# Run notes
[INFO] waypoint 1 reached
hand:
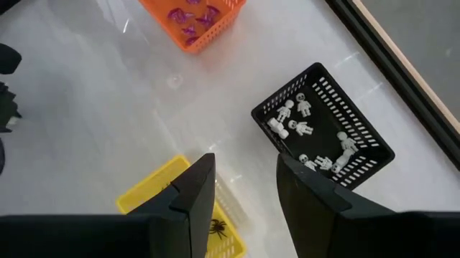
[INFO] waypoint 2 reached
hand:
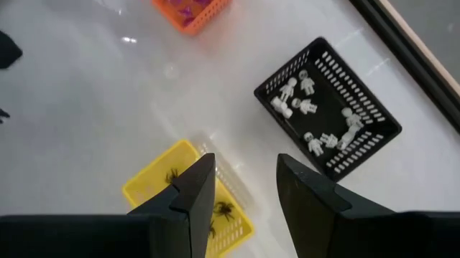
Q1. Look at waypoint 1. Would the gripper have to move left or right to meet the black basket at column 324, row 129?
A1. right

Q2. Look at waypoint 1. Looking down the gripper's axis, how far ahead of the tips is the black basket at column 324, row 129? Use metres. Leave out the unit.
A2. 0.226

